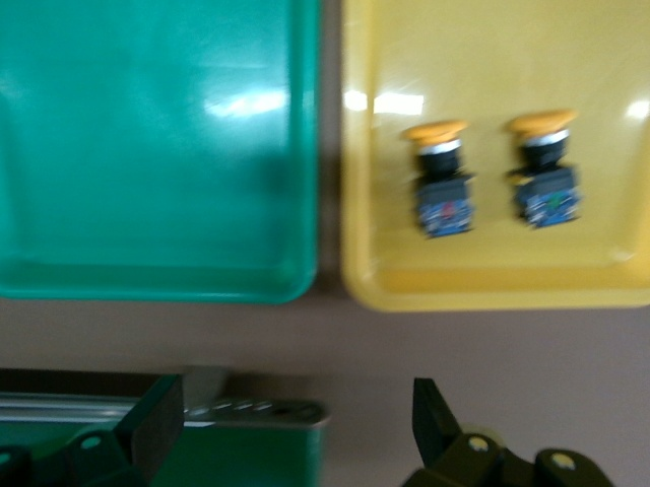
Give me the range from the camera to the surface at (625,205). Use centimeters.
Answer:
30.8 cm
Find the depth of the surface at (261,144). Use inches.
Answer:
11.3 in
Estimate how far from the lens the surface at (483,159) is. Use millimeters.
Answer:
297 mm
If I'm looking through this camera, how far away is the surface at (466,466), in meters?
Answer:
0.096 m
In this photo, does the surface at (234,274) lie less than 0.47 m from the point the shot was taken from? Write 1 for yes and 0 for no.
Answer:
1
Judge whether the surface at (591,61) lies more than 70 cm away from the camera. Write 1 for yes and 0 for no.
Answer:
0
